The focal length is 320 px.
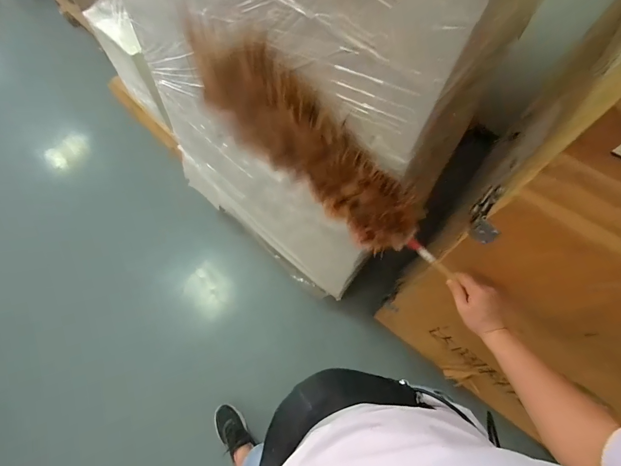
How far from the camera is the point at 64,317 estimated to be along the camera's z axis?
4.574 feet

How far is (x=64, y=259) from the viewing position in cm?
146.1

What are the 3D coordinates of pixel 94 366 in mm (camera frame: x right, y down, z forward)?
(-976, 602, 1450)

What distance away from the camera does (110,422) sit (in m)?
1.417

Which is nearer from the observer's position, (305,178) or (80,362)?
(305,178)

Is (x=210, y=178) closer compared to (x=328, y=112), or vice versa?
(x=328, y=112)

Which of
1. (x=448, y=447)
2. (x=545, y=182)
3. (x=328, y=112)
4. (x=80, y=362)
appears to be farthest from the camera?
(x=80, y=362)

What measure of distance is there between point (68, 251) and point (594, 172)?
6.018 feet

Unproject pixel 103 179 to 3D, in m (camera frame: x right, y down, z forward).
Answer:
(-1.120, -0.291, 1.738)

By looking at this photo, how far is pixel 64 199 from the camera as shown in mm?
1536

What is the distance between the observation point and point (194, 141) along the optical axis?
1.081 meters

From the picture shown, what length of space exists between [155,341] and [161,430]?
430 millimetres

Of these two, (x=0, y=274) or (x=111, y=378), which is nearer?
(x=0, y=274)

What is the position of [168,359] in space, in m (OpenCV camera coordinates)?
(-0.781, 0.694, 1.769)

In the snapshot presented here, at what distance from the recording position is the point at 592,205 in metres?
0.353

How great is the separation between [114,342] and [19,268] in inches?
20.79

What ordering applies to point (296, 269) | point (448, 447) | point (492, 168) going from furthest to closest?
point (296, 269), point (492, 168), point (448, 447)

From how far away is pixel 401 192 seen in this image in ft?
1.821

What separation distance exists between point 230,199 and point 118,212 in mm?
946

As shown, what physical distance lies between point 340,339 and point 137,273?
1.215 metres

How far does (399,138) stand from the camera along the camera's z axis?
49.8 cm

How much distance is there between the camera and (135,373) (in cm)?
160.5

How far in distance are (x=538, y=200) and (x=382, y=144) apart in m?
0.232
